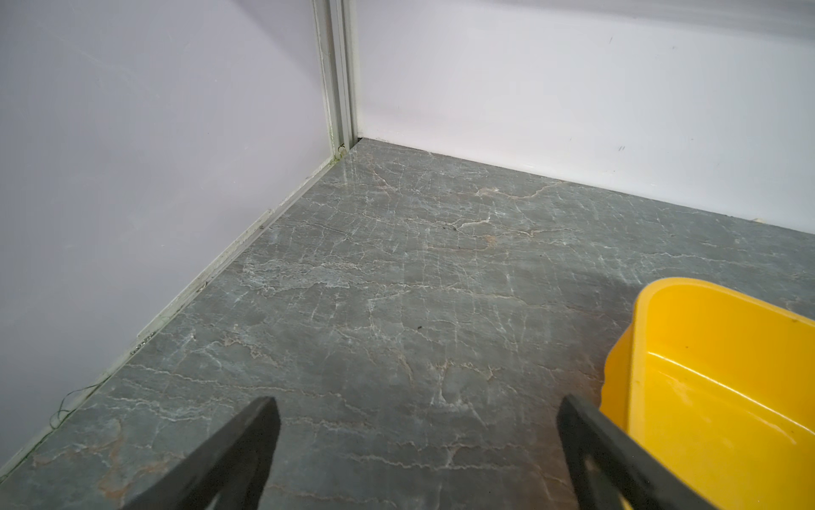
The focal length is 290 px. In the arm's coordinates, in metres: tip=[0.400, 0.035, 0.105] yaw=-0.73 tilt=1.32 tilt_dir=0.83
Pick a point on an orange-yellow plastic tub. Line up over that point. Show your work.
Orange-yellow plastic tub: at (709, 388)
Going straight down, the gripper lands at: (399, 488)
Offset right in the image ~ 0.210 m
Offset up in the image ~ 0.049 m
Image right, in the arm's axes = (cos(yaw), sin(yaw)) = (cos(-0.73), sin(-0.73)) = (0.745, -0.667)
Image up, in the arm's axes = (-sin(yaw), cos(yaw)) = (0.667, 0.745)
Move = offset right * image right + offset up * image up = 0.210 * (0.745, -0.667) + 0.049 * (0.667, 0.745) = (0.189, -0.104) m
Target = tip + move = (0.400, 0.035) + (0.189, -0.104) = (0.589, -0.069) m
Distance to move = sqrt(0.189**2 + (-0.104)**2) = 0.216 m
Lined up to begin with (within 0.02 m)? 0.216 >= 0.02, so no
